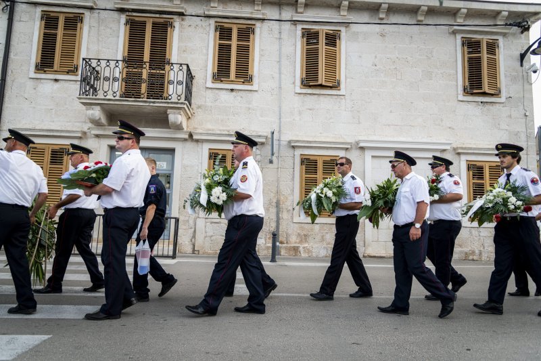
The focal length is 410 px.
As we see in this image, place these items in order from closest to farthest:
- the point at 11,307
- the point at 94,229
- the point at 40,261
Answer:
the point at 11,307 < the point at 40,261 < the point at 94,229

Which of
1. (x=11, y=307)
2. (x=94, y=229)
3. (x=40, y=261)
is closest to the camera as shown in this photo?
(x=11, y=307)

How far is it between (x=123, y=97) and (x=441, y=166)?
31.3 feet

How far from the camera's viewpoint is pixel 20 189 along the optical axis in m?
4.82

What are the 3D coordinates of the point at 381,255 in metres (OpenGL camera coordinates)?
(3.51, -2.39, -13.12)

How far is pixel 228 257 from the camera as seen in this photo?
16.1 ft

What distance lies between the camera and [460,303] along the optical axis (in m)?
5.93

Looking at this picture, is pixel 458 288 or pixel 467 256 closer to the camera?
pixel 458 288

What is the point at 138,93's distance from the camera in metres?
12.8

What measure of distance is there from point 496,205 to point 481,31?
1116cm

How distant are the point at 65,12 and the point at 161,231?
10769 mm

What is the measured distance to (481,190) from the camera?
13555 mm

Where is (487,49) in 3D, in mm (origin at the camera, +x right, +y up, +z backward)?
(7419, 4491, -14133)

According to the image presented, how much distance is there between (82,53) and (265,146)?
656 cm

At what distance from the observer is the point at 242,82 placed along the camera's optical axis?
44.2ft

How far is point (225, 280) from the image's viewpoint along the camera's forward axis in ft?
15.7

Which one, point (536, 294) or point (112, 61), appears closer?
point (536, 294)

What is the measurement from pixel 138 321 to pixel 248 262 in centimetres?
141

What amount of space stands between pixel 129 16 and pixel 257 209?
11.1 m

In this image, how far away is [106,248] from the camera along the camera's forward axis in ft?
14.9

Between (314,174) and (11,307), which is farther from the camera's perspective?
(314,174)

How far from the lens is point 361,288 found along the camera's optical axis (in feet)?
20.6

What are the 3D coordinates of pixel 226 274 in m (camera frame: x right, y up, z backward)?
(-0.51, -1.09, -4.81)
